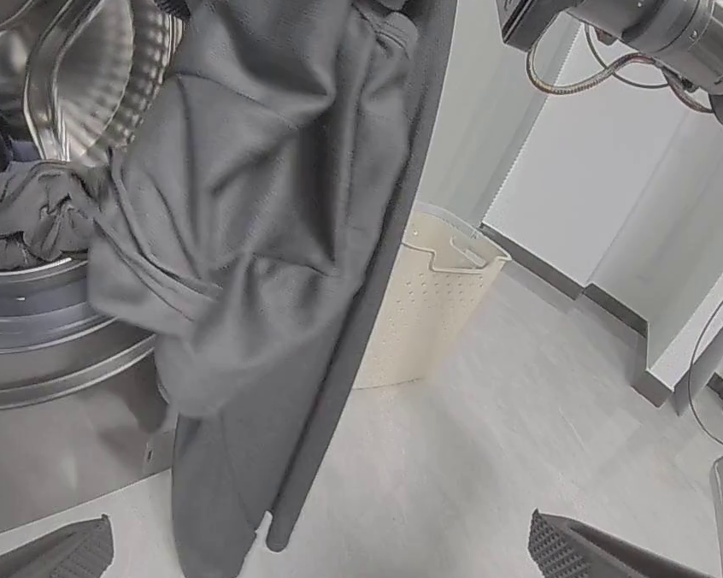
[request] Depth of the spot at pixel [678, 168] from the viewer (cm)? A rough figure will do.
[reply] 212
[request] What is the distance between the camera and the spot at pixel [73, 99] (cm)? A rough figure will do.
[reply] 47
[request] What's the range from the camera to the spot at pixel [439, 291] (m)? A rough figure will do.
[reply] 0.88
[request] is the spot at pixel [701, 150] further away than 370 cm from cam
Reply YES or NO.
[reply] NO
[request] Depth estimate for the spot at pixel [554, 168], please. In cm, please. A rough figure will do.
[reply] 233
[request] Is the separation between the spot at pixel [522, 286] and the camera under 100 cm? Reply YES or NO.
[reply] NO
